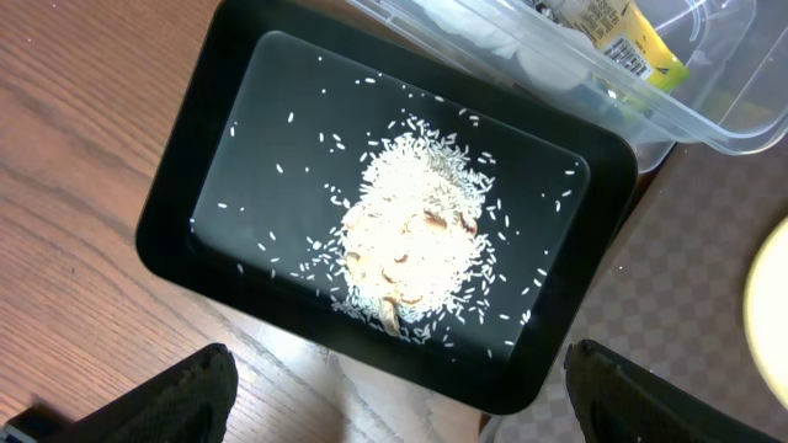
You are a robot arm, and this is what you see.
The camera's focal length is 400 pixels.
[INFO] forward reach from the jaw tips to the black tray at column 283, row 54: 22.7 cm.
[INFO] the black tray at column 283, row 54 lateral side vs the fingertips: Left.
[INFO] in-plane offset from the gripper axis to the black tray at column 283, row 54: Left 7.8 cm; up 5.5 cm.
